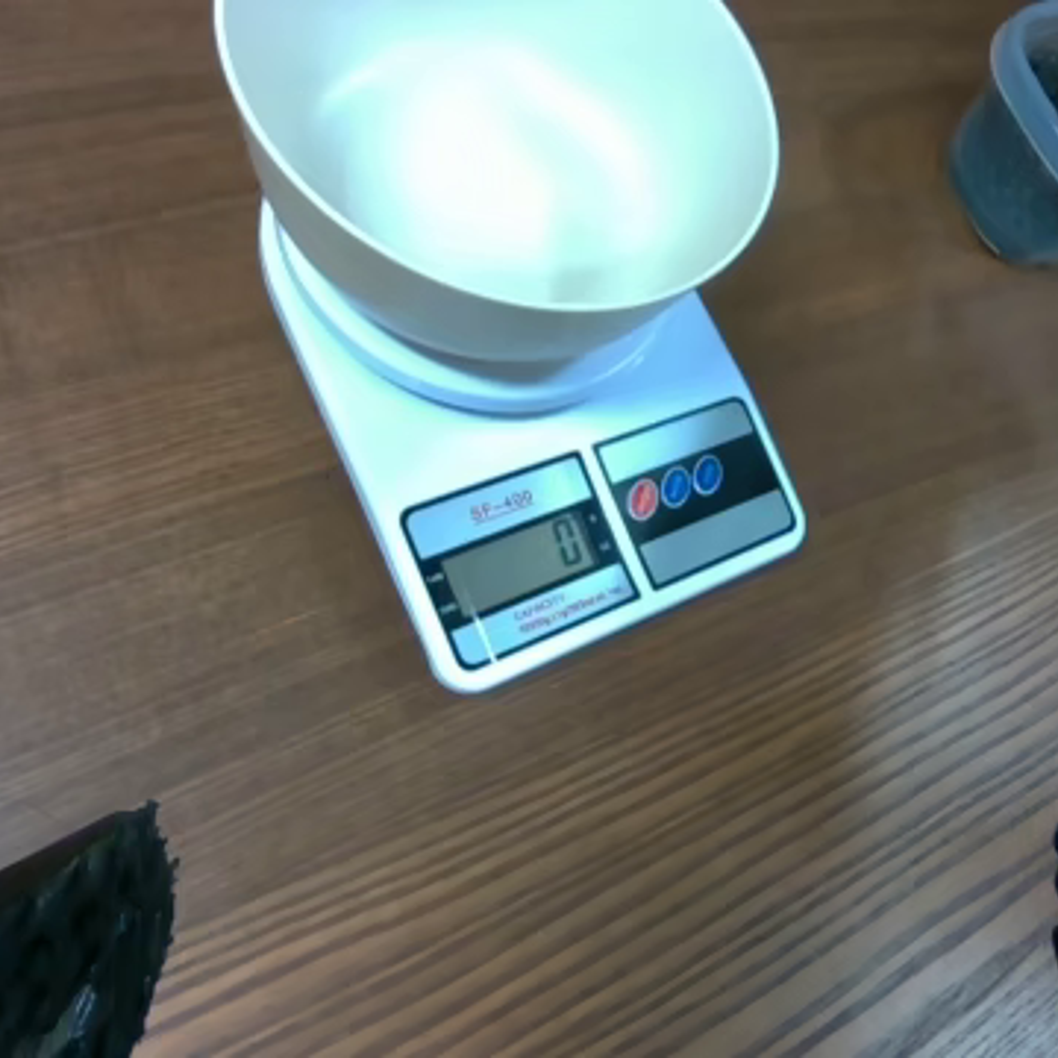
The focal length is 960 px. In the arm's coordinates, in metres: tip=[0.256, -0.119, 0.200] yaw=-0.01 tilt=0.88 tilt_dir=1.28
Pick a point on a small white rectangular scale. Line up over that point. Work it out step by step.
Small white rectangular scale: at (562, 518)
Spot straight below the gripper: (393, 894)
Offset right in the picture ≈ 0.042 m
Offset up in the picture ≈ 0.120 m
Picture right, in the arm's axes = (cos(yaw), sin(yaw)) = (cos(-0.01), sin(-0.01)) = (1.000, -0.010)
Picture up, in the arm's axes = (-sin(yaw), cos(yaw)) = (0.010, 1.000)
Move = offset right · picture right + offset up · picture up = 0.042 · (1.000, -0.010) + 0.120 · (0.010, 1.000) = (0.043, 0.120) m
Goal = tip + move = (0.256, -0.119) + (0.043, 0.120) = (0.299, 0.001) m
Distance to move = √(0.043² + 0.120²) = 0.127 m
Lined up before moving (within 0.02 m)? 0.127 ≥ 0.02, so no
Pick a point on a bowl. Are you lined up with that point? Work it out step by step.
Bowl: at (518, 151)
Spot straight below the gripper: (393, 894)
Offset right in the picture ≈ 0.013 m
Offset up in the picture ≈ 0.250 m
Picture right, in the arm's axes = (cos(yaw), sin(yaw)) = (cos(-0.01), sin(-0.01)) = (1.000, -0.010)
Picture up, in the arm's axes = (-sin(yaw), cos(yaw)) = (0.010, 1.000)
Move = offset right · picture right + offset up · picture up = 0.013 · (1.000, -0.010) + 0.250 · (0.010, 1.000) = (0.015, 0.250) m
Goal = tip + move = (0.256, -0.119) + (0.015, 0.250) = (0.271, 0.131) m
Distance to move = √(0.015² + 0.250²) = 0.250 m
Lined up (within 0.02 m)? 0.250 ≥ 0.02, so no
